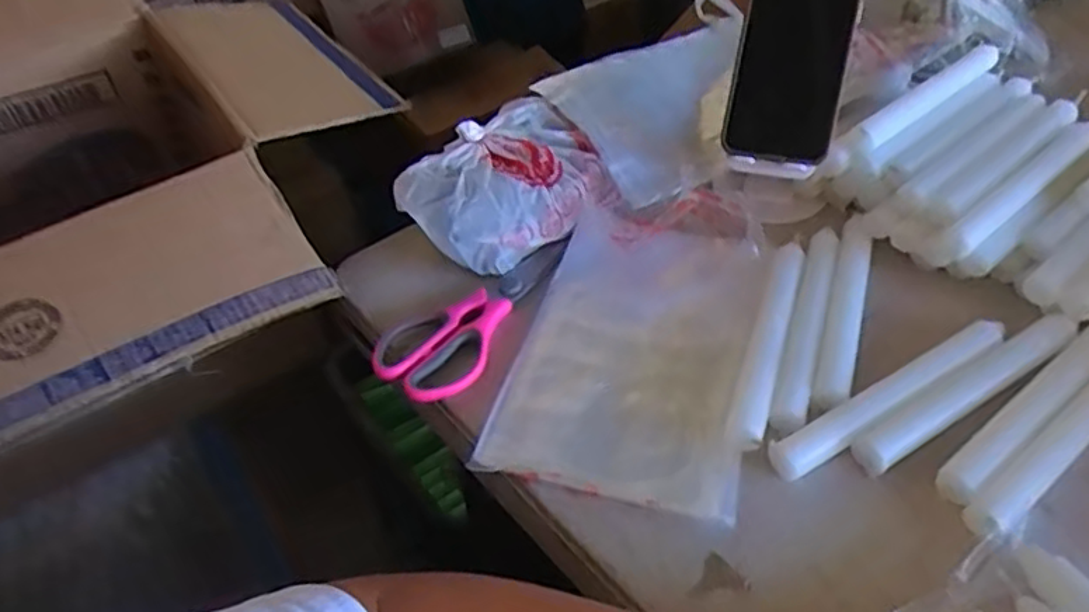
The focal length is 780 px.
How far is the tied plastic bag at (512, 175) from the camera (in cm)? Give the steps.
Opposite edges: (435, 247), (576, 127)
Real size ≈ 14.3 cm
Apparent size = √((576 − 435)² + (247 − 127)²) = 185 px
Depth = focal length × real size / apparent size = 780 × 14.3 / 185 = 60.3 cm
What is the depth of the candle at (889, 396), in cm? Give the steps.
Opposite edges: (773, 468), (1004, 329)
Real size ≈ 16.6 cm
Apparent size = √((1004 − 773)² + (468 − 329)²) = 270 px
Depth = focal length × real size / apparent size = 780 × 16.6 / 270 = 48.0 cm
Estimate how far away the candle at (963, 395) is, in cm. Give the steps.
Opposite edges: (858, 463), (1067, 318)
Real size ≈ 15.6 cm
Apparent size = √((1067 − 858)² + (463 − 318)²) = 254 px
Depth = focal length × real size / apparent size = 780 × 15.6 / 254 = 47.9 cm
